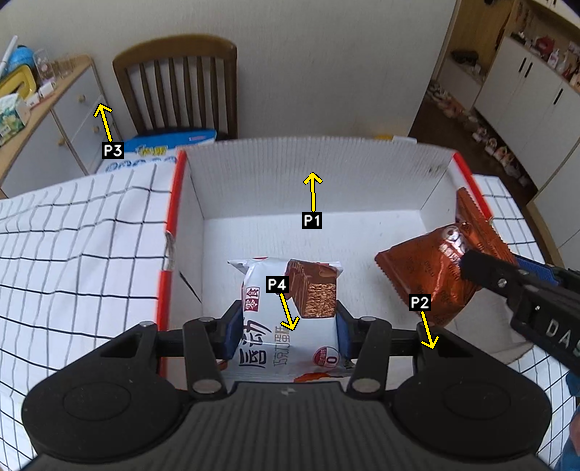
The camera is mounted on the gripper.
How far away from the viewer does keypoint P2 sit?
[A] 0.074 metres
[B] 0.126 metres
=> A
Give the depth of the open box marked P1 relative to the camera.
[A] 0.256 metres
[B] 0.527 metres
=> A
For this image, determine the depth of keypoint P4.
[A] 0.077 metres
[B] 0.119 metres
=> B
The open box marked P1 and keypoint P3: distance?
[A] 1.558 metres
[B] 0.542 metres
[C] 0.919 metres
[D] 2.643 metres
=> C
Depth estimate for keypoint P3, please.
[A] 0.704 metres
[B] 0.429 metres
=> A
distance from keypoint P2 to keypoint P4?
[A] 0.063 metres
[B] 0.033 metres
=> A
